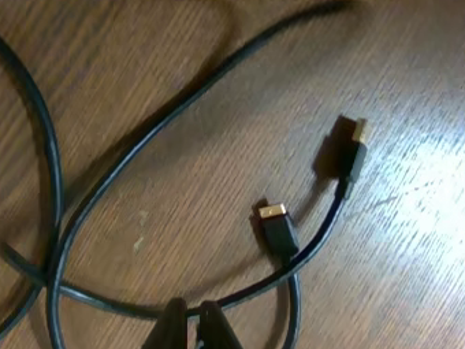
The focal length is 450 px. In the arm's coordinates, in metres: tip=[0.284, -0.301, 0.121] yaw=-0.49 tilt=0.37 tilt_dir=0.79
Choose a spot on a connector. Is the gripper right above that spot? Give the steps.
Connector: at (275, 221)
Spot straight below the gripper: (170, 208)
Offset right in the image ≈ 0.053 m
Offset up in the image ≈ -0.007 m
Image right, in the arm's axes = (cos(yaw), sin(yaw)) = (cos(-0.49), sin(-0.49)) = (0.882, -0.471)
Image up, in the arm's axes = (-sin(yaw), cos(yaw)) = (0.471, 0.882)
Move = offset right × image right + offset up × image up = 0.053 × (0.882, -0.471) + (-0.007) × (0.471, 0.882) = (0.043, -0.031) m
Target = tip + move = (0.284, -0.301) + (0.043, -0.031) = (0.327, -0.332) m
Distance to move = √(0.043² + (-0.031)²) = 0.053 m
Lined up (within 0.02 m)? 0.053 ≥ 0.02, so no
